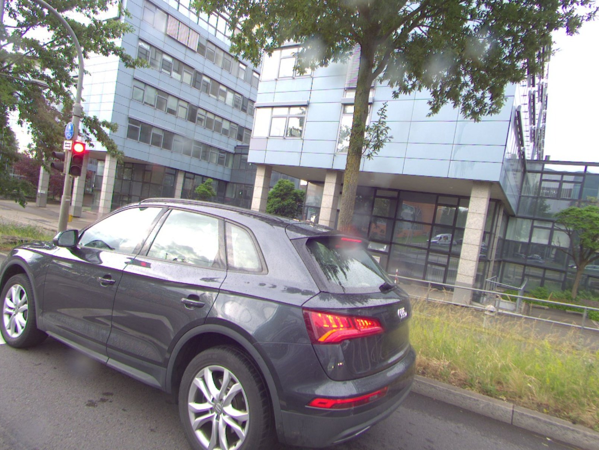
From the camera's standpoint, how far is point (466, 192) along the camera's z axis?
20.2 metres

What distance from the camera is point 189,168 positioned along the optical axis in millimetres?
39162

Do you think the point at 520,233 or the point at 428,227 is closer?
the point at 428,227

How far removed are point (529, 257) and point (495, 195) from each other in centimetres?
1124

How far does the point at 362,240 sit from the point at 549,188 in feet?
119

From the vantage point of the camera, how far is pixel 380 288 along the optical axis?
2666mm

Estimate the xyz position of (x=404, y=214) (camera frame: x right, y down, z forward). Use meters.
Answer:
(6.77, -0.62, 23.96)

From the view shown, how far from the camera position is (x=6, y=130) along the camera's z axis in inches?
670

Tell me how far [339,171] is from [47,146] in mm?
13408

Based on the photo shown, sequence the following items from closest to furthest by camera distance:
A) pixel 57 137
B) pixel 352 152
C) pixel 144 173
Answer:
pixel 352 152, pixel 57 137, pixel 144 173

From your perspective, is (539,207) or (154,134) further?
(154,134)

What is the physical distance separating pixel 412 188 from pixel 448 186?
306 cm

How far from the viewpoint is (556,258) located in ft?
88.2

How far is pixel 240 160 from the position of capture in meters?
43.8

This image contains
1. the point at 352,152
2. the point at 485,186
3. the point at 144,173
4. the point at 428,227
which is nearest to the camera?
the point at 352,152

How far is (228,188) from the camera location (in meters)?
45.1

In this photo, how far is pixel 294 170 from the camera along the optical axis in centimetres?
2306

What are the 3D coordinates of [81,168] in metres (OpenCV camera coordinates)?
(-5.43, -1.35, 9.13)

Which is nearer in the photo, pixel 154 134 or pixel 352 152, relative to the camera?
pixel 352 152

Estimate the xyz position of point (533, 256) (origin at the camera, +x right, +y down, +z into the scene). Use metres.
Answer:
(17.31, 2.27, 27.64)

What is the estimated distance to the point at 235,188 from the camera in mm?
46105

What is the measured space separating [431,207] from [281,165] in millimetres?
9605

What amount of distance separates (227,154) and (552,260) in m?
33.4
